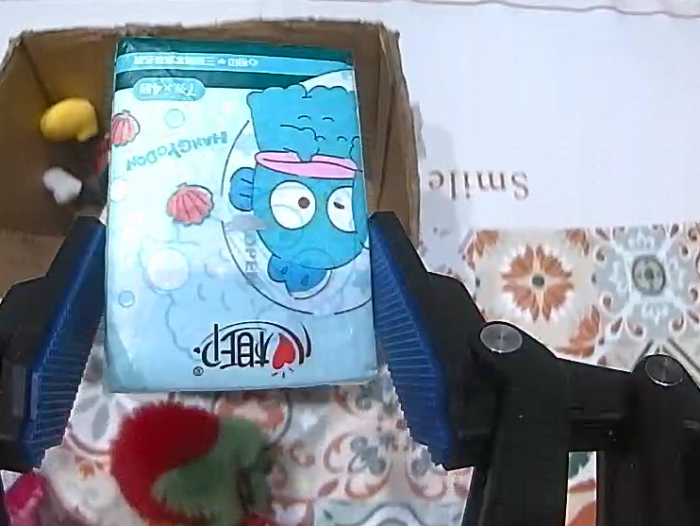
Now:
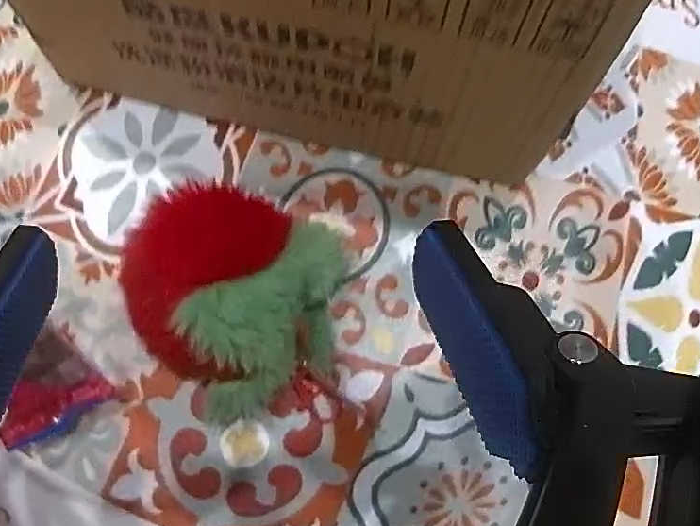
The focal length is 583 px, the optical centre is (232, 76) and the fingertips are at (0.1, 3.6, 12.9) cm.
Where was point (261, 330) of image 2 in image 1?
[214, 489]
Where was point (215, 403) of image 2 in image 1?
out of view
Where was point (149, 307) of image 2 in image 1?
[135, 486]
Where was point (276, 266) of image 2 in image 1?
[217, 447]
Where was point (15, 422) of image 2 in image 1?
out of view
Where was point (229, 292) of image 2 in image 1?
[187, 468]
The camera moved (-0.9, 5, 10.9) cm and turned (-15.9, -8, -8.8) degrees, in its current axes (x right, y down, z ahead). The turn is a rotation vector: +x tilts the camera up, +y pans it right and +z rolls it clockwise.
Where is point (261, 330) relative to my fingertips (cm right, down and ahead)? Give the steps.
Same point in image 1: (214, 489)
Lens distortion: too large to triangulate
Estimated depth: about 18.1 cm
Right of the camera: about 1.0 cm
Down from the camera: about 8.4 cm
Offset = (right, down, depth) - fingertips = (1.0, 8.4, 18.1) - (0.1, 3.6, 12.9) = (0.9, 4.8, 5.2) cm
Is that point where the fingertips would close? no
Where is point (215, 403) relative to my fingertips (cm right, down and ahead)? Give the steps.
Same point in image 1: out of view, so can't triangulate
Estimated depth: about 19.4 cm
Right of the camera: about -0.6 cm
Down from the camera: about 12.3 cm
Offset = (right, down, depth) - fingertips = (-0.6, 12.3, 19.4) - (0.1, 3.6, 12.9) = (-0.7, 8.7, 6.5) cm
Is that point where the fingertips would close? no
